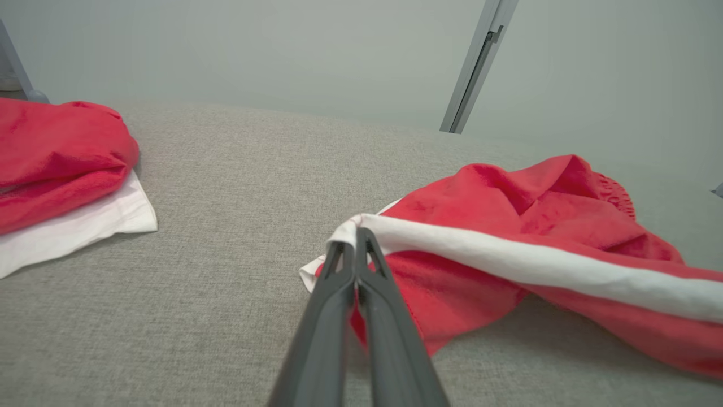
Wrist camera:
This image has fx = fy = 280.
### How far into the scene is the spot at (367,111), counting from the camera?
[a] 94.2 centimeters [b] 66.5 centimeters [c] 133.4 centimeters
[b]

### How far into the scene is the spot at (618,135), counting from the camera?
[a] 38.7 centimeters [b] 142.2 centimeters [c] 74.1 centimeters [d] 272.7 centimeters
[c]

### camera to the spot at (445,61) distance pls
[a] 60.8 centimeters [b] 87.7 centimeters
[a]

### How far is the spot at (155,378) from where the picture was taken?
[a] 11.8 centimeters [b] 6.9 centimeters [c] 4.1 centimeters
[a]

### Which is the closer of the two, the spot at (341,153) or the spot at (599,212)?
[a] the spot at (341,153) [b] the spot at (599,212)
[b]

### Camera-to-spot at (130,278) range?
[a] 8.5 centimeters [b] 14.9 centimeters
[b]

